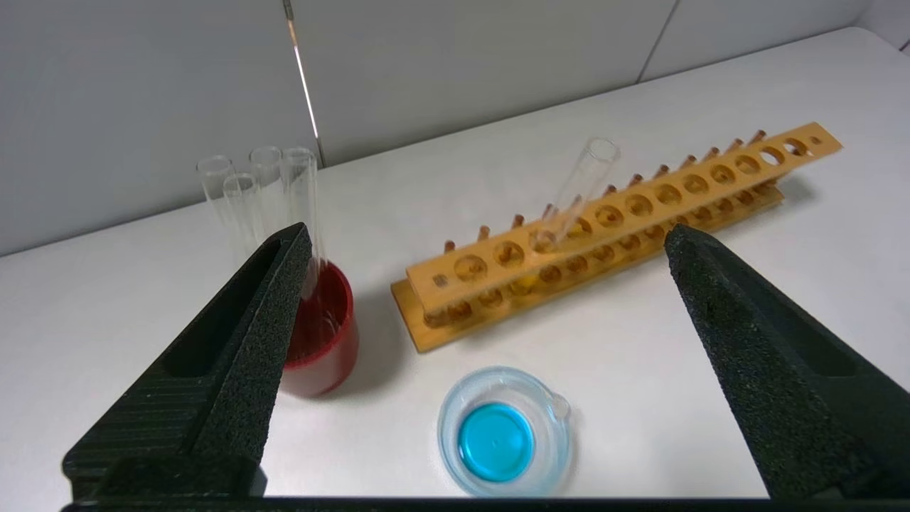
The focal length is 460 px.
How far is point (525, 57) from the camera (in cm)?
47.9
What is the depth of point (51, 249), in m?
0.407
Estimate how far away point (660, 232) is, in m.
0.441
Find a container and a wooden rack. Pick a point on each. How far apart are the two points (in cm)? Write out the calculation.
Container: at (504, 432), depth: about 34.5 cm
Wooden rack: at (640, 214), depth: about 36.8 cm
Difference across the image: about 20.0 cm
Depth difference = 36.8 - 34.5 = 2.3 cm
Total distance = sqrt(difference across the image^2 + depth difference^2) = sqrt(20.0^2 + 2.3^2) = 20.1 cm
